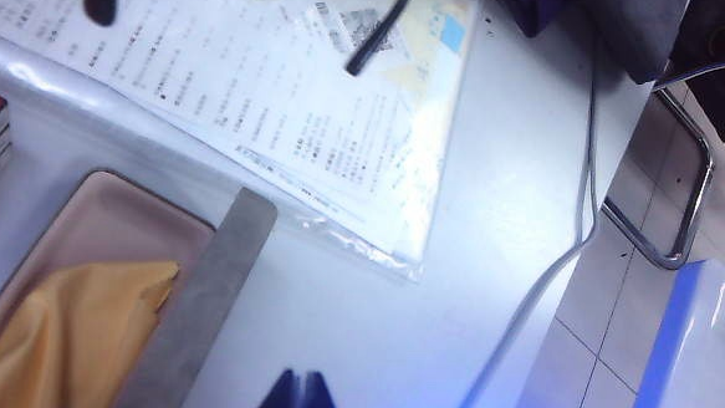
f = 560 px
Relative to the end effector, the yellow cloth at (50, 351) falls on the left.
Compared with the jaws, the printed sheet at (261, 90) is off to the left.
The approach depth from the fingertips to the yellow cloth at (50, 351) is about nine centimetres.
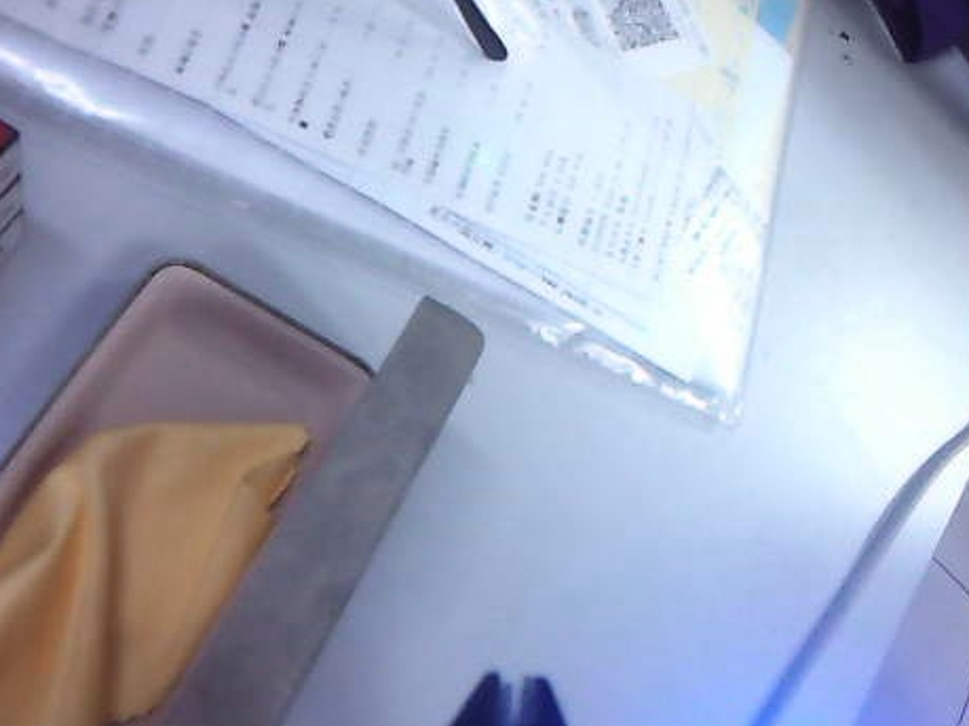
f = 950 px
Relative to the end effector, the yellow cloth at (83, 589) falls on the left.
The approach depth from the fingertips to the yellow cloth at (83, 589) is about nine centimetres.
